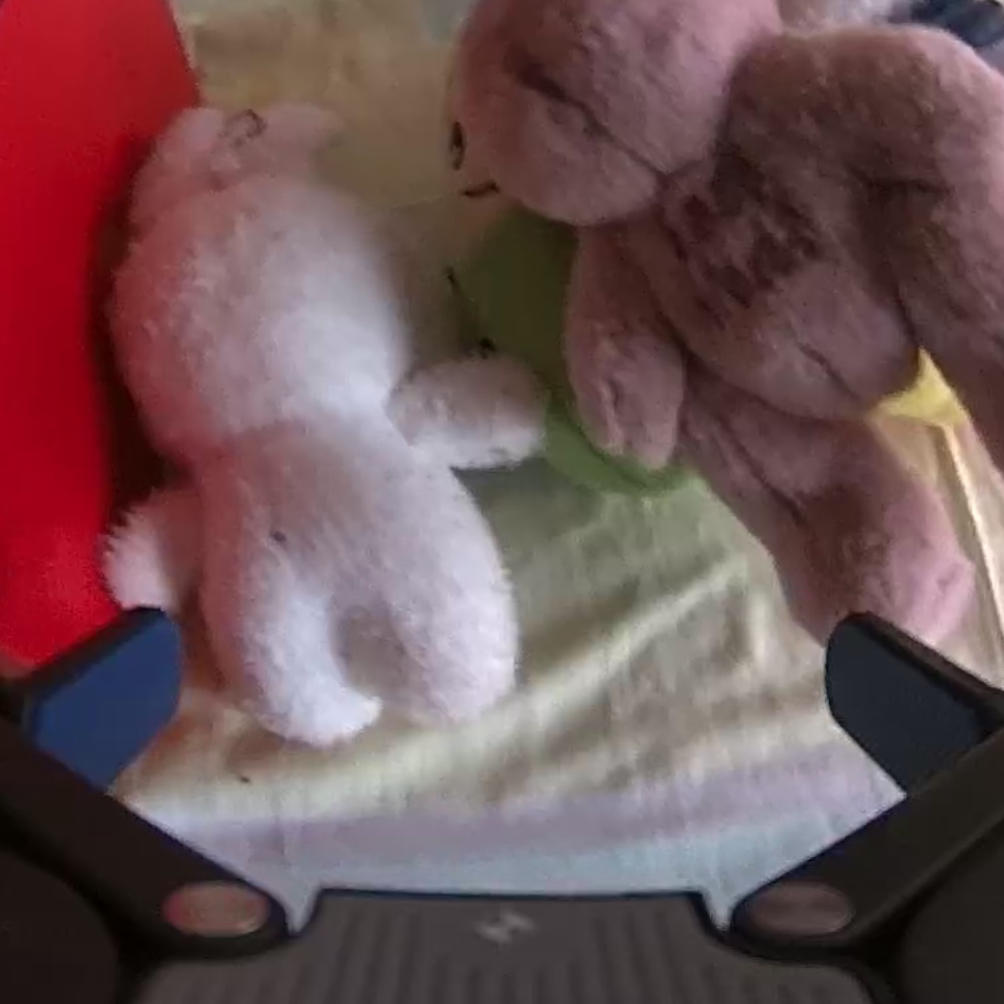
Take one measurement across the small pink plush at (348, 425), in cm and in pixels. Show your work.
Physical span ≈ 8.5 cm
Endpoints: (143, 421), (540, 429)
Span in the image = √((540 − 143)² + (429 − 421)²) = 397 px
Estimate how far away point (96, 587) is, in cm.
20.2
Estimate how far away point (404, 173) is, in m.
0.30
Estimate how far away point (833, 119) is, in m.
0.15
